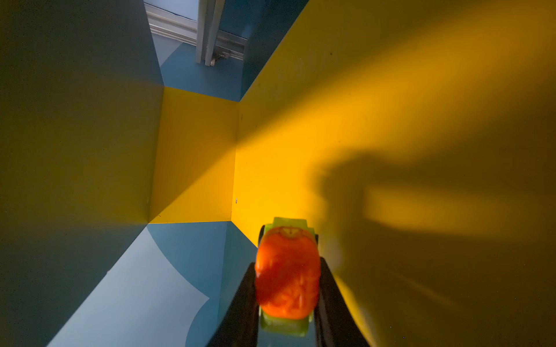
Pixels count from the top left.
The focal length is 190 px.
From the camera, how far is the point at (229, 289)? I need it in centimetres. about 35.2 centimetres
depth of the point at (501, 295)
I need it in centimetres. about 5.2 centimetres
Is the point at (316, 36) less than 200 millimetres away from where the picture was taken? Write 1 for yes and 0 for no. 1
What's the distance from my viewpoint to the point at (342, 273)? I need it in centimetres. about 10.1 centimetres
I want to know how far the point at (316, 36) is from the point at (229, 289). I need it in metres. about 0.385 metres
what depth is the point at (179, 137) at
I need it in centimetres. about 30.5 centimetres
